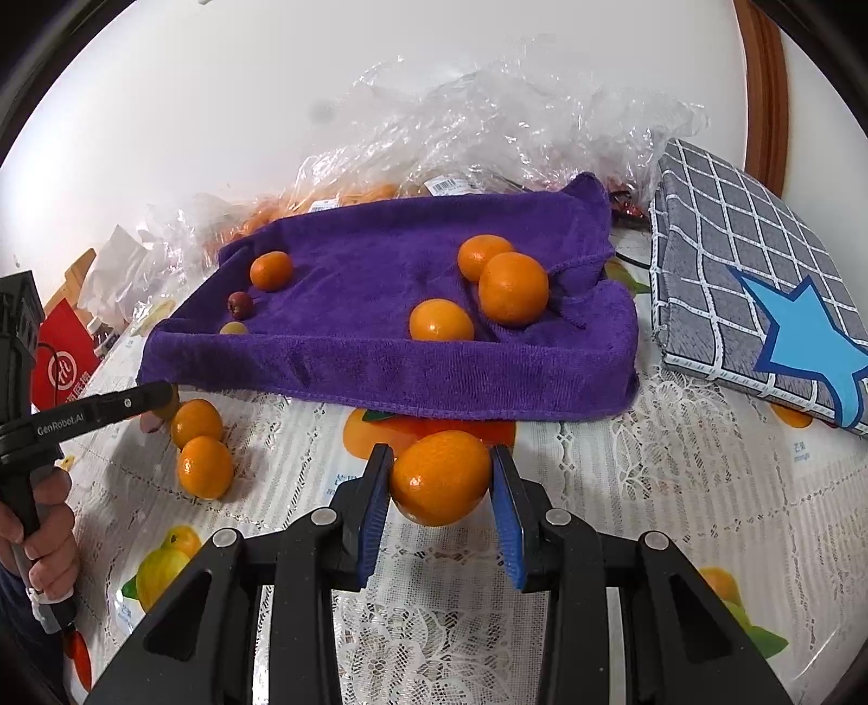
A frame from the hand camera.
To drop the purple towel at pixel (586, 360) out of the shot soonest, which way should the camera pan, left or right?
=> left
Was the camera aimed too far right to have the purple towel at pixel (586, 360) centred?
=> no
